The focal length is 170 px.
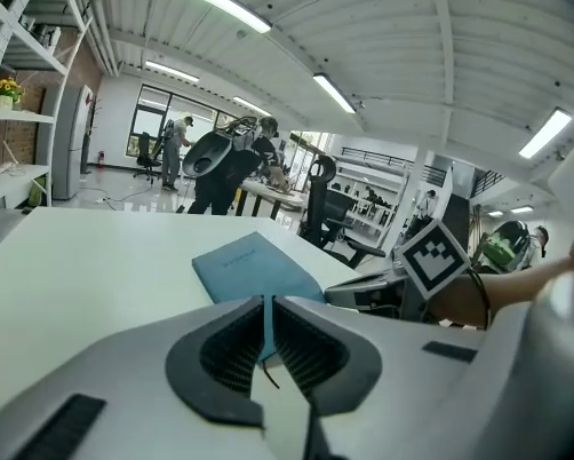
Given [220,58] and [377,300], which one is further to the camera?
[220,58]

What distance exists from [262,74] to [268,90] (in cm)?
69.7

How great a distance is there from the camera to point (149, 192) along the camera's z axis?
103.97 inches

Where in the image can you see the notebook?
(241, 264)

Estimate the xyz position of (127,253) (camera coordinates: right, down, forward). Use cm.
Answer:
(-28.3, 5.0, 23.6)

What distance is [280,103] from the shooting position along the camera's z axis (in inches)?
153.24

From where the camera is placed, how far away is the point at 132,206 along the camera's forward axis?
6.287 ft

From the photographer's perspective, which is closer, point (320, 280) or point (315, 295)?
point (315, 295)

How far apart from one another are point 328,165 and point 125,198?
3.03m

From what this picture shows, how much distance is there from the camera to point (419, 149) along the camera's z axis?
10.261 feet

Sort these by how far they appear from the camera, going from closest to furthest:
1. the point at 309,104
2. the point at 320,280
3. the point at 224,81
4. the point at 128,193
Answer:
the point at 320,280 < the point at 128,193 < the point at 224,81 < the point at 309,104

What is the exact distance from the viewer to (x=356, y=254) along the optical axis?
0.99m

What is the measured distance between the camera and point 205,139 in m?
1.20

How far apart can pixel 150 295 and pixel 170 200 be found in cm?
324.5

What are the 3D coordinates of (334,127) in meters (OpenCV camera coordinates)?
(1.340, -2.720, 4.160)

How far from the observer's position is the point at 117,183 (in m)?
2.37

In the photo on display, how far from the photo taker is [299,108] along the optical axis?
3926 millimetres

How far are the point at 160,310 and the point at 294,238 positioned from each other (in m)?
0.48
